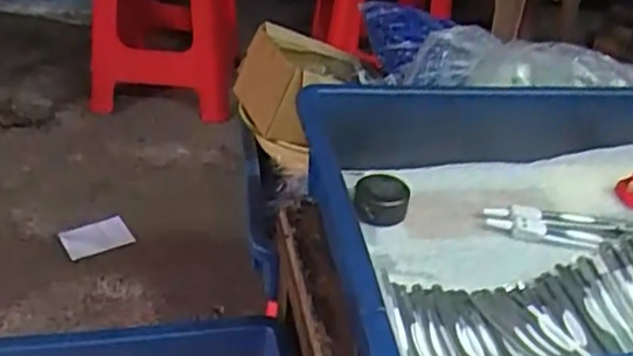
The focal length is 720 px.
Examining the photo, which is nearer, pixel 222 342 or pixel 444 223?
pixel 444 223

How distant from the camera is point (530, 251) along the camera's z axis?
0.478 m

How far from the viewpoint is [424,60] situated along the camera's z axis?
525mm

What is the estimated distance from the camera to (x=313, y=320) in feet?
1.399

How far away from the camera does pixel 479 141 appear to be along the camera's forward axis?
0.547 metres

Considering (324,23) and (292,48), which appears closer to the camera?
(292,48)

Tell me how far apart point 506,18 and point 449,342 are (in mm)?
1442

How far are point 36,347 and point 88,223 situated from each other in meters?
1.156

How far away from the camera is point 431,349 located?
38.9cm

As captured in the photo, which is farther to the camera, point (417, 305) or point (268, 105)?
point (268, 105)

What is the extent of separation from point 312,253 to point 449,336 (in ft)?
0.374

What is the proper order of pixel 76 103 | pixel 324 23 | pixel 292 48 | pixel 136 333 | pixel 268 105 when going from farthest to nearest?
pixel 76 103 > pixel 324 23 > pixel 268 105 > pixel 292 48 > pixel 136 333

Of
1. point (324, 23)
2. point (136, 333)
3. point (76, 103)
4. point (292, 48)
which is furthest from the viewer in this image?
point (76, 103)

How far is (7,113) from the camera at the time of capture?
2.572 meters

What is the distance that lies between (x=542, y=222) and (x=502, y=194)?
0.048 metres

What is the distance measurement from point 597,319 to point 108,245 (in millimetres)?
1405

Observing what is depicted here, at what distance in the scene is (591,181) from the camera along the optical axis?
1.796ft

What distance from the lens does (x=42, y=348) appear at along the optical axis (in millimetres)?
526

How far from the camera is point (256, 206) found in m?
0.670

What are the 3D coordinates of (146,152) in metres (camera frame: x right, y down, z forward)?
(-0.469, -0.071, 1.999)

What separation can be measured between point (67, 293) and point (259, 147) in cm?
102.1

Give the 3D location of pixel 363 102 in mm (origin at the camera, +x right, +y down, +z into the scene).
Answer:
(33, -53, 500)

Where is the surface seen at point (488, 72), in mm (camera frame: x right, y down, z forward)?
(128, -78, 534)
